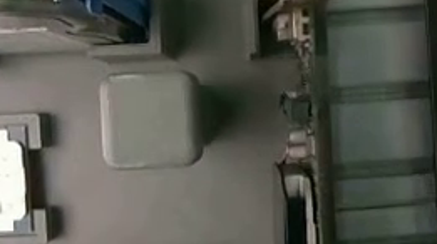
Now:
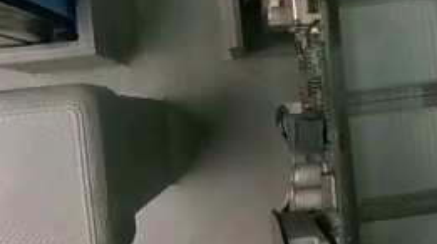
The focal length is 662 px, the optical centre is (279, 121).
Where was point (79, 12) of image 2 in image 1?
[151, 24]
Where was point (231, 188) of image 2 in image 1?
[245, 150]
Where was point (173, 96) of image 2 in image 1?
[208, 83]
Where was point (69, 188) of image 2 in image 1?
[176, 121]
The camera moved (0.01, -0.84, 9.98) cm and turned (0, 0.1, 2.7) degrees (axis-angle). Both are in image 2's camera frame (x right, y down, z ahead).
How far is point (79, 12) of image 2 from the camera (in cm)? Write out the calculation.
In image 1: (151, 24)
Lens distortion: small
Corrected for the turn = (151, 24) rotated by (0, -0.1, -2.7) degrees = (145, 30)
Parallax in x = 145 - 79 = 66 px
Pixels from centre = 145 - 279 = -134 px
Depth = (focal length * move right - pixels from centre * move ahead) / parallax = (662 * 0.01 - (-134) * 9.98) / 66 = (6.62 - (-1337.32)) / 66 = 1343.94 / 66 = 20.4 cm
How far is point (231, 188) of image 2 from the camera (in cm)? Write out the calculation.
In image 1: (245, 150)
Lens distortion: small
Corrected for the turn = (245, 150) rotated by (0, -0.1, -2.7) degrees = (245, 152)
Parallax in y = 152 - 188 = -36 px
Pixels from centre = 152 - 121 = 31 px
Depth = (focal length * move down - pixels from centre * move ahead) / parallax = (662 * (-0.84) - 31 * 9.98) / (-36) = (-556.08 - 309.38) / (-36) = -865.46 / (-36) = 24.0 cm
